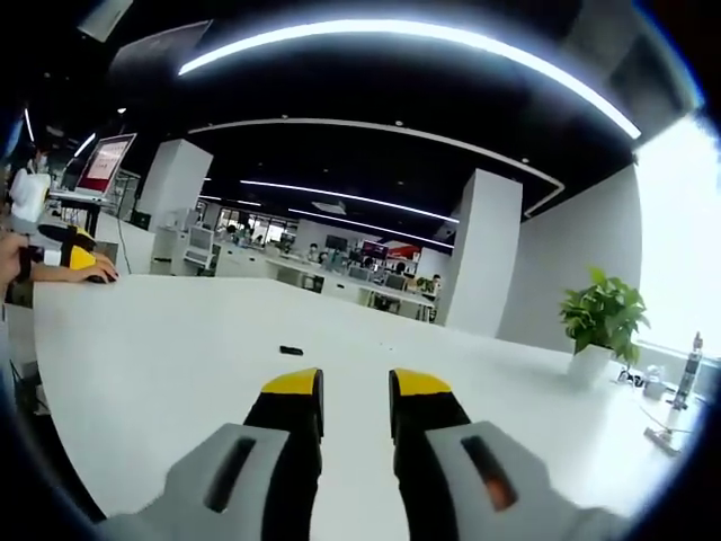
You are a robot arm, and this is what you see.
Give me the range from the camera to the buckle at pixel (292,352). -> About 1.3 feet
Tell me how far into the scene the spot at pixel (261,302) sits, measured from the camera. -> About 2.3 feet
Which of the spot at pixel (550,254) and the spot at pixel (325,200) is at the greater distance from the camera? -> The spot at pixel (325,200)
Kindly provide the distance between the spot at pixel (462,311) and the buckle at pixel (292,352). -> About 9.0 feet
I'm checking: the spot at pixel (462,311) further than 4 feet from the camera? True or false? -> True
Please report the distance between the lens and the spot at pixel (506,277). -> About 8.8 feet
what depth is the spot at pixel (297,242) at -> About 16.0 feet
